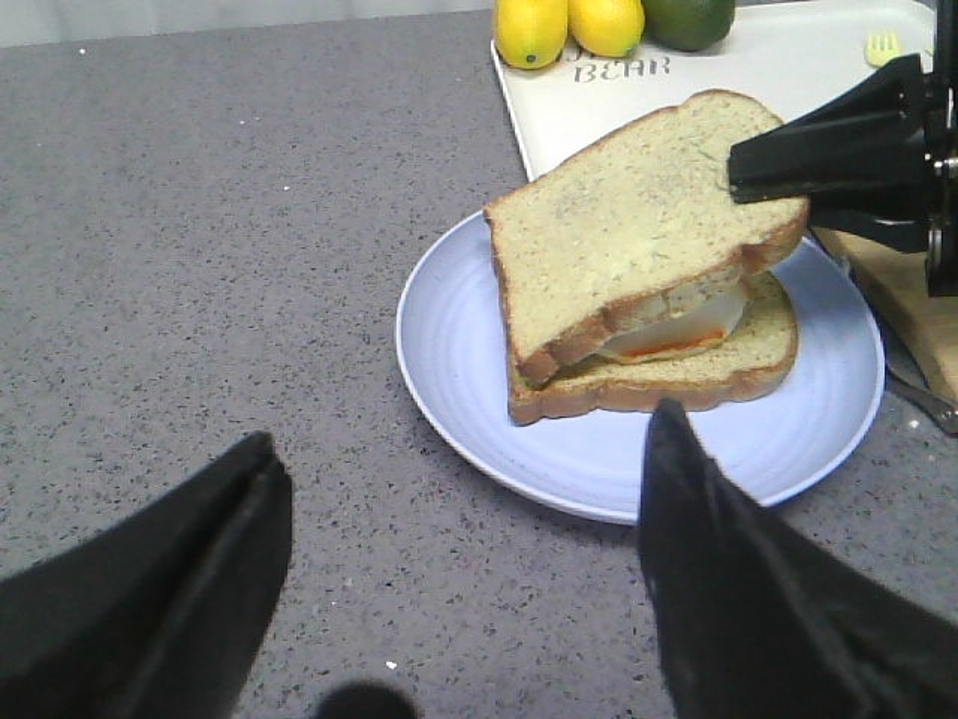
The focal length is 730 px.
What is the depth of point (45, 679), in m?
0.06
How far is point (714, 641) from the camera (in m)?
0.09
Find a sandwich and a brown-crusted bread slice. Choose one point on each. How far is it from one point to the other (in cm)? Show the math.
Sandwich: pixel (639, 298), depth ≈ 30.6 cm
Brown-crusted bread slice: pixel (626, 235), depth ≈ 32.4 cm
Offset in the image plane ≈ 2.8 cm
Depth offset = 32.4 − 30.6 = 1.8 cm
Total distance = √(offset in the image plane² + depth offset²) = √(2.8² + 1.8²) = 3.3 cm
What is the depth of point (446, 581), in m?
0.29
